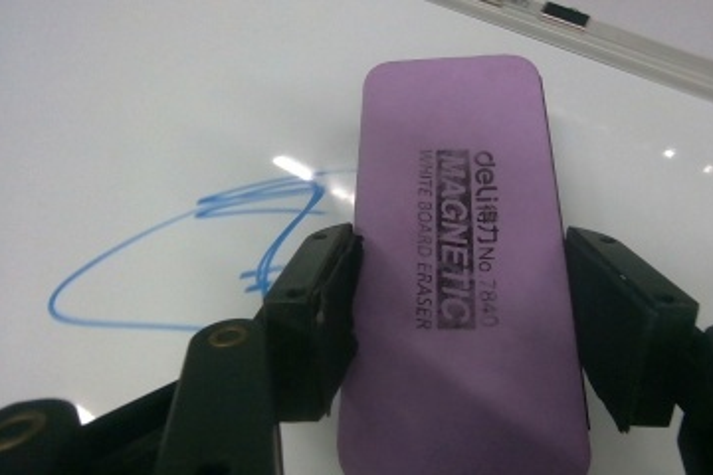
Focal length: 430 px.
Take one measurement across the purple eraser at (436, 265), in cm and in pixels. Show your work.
Real size ≈ 4.1 cm
Edges: (363, 265), (565, 265)
Size in pixels = 565 - 363 = 202 px
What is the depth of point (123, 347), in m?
0.123
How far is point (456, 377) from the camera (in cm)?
8.0
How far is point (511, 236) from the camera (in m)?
0.088
